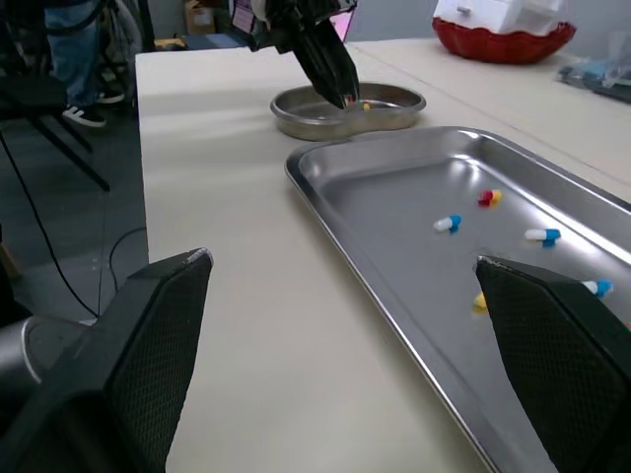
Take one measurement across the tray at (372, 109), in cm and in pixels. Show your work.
Actual size ≈ 16.0 cm
Endpoints: (277, 115), (424, 107)
Size in the image = √((424 - 277)² + (115 - 107)²) = 147 px
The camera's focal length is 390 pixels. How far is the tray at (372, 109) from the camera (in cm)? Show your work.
Distance from the camera = focal length · actual size / size in the image = 390 · 16.0 / 147 = 42.4 cm
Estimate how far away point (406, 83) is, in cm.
58.5
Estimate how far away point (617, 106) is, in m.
0.539
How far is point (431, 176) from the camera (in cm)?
34.2
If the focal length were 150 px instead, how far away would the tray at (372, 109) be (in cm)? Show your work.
Distance from the camera = focal length · actual size / size in the image = 150 · 16.0 / 147 = 16.3 cm
